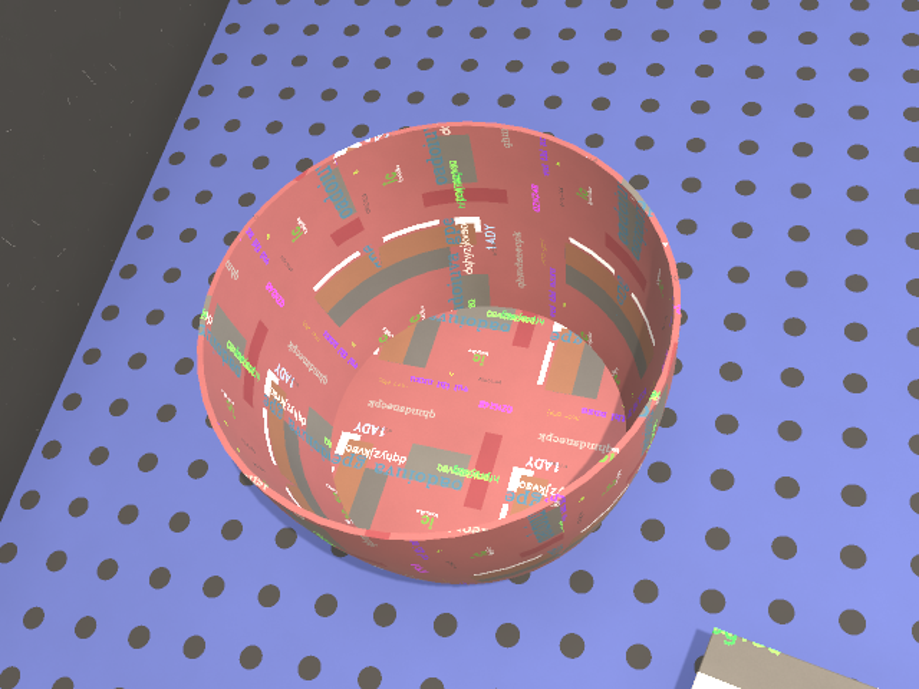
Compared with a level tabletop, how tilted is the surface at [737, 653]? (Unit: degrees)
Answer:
~9 degrees.
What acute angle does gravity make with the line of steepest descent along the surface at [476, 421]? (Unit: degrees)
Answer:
~90 degrees.
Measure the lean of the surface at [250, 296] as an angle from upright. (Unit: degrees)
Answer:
~5 degrees.
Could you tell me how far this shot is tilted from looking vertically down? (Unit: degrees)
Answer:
~32 degrees.
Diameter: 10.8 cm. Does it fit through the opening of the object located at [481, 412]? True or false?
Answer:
True.
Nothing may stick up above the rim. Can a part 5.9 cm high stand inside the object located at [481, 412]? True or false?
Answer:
True.
